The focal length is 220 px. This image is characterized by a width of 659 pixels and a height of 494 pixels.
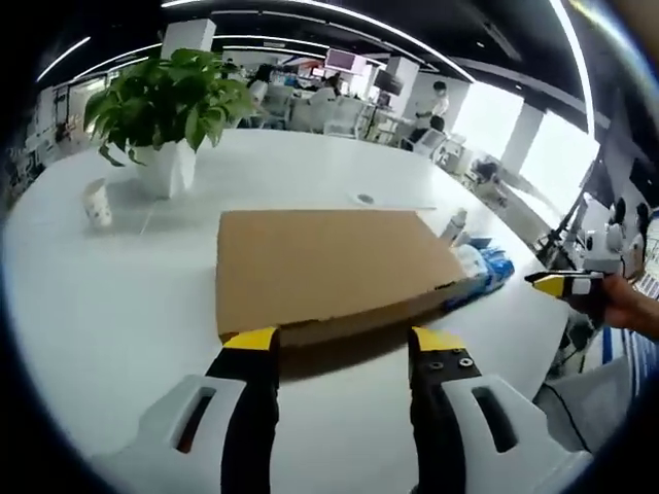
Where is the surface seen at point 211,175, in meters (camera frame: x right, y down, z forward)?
(-0.313, -0.159, 0.459)

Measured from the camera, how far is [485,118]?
149.33 inches

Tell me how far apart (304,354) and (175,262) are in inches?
8.92

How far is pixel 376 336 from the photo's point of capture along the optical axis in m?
0.263

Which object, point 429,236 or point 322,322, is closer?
point 322,322

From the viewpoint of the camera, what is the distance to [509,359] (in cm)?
25.8

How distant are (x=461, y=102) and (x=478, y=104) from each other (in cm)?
50.8

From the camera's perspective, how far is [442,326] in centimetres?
29.6

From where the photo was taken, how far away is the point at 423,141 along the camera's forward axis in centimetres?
274.8

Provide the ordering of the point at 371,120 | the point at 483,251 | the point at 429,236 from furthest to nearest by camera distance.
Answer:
the point at 371,120 → the point at 483,251 → the point at 429,236

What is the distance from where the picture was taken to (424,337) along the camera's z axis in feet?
0.318

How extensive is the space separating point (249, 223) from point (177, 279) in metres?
0.143

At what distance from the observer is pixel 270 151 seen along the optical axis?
0.643 meters

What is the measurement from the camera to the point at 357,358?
0.766 ft

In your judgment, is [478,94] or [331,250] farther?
[478,94]

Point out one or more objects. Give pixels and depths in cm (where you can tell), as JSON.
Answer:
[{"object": "white table", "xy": [92, 298]}, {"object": "shoe box", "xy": [325, 266], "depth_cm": 21.6}]

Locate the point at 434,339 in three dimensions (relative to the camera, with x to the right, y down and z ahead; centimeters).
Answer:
(4.8, 5.0, 9.4)

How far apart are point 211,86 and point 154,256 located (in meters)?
0.323
